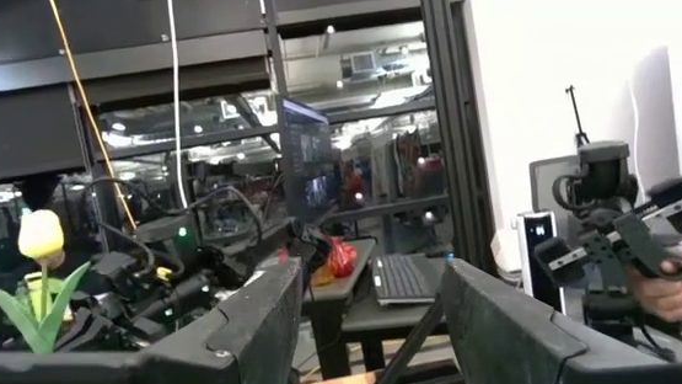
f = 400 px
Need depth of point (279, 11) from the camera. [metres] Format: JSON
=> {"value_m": 3.10}
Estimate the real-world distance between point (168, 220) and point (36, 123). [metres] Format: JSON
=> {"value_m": 3.14}
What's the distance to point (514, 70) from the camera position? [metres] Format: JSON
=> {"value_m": 3.31}
